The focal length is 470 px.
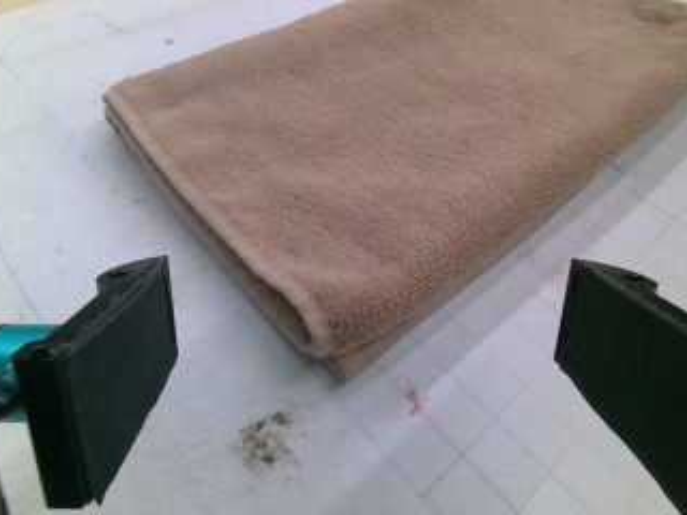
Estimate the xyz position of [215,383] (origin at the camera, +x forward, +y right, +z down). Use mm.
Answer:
(169, -47, 46)

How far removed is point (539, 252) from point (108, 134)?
228 millimetres

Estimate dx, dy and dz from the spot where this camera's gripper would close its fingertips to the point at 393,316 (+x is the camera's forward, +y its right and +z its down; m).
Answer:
(0.052, 0.014, 0.013)

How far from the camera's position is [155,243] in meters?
0.202

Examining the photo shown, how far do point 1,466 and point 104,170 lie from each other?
0.454 feet

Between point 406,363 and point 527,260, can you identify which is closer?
point 406,363

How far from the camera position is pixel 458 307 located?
0.659 ft

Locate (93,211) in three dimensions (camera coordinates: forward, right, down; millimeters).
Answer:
(209, -116, -21)

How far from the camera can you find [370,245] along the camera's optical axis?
0.602 feet

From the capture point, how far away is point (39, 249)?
0.194m

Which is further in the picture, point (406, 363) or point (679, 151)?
point (679, 151)

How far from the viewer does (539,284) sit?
213 mm

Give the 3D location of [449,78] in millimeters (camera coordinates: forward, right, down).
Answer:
(263, 59, -100)

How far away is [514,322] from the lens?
199 mm

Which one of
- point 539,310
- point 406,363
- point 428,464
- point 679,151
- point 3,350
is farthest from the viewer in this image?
point 679,151

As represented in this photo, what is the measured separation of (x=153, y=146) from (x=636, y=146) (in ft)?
0.885

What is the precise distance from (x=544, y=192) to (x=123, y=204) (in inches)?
7.68

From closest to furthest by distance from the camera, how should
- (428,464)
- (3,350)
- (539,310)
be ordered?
(3,350) → (428,464) → (539,310)

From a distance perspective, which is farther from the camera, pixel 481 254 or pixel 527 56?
pixel 527 56

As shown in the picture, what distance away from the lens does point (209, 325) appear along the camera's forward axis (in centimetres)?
18.2

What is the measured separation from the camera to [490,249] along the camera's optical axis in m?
0.199

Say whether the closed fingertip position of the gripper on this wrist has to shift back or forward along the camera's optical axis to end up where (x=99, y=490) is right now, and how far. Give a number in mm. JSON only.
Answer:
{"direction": "back", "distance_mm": 48}

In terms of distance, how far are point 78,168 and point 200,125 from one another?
67mm

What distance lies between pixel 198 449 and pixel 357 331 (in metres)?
0.067

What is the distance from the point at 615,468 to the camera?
0.168 m

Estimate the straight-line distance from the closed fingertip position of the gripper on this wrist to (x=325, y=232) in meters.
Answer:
0.075

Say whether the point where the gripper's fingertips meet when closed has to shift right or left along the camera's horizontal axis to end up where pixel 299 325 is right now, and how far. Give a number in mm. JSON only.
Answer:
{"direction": "left", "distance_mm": 20}
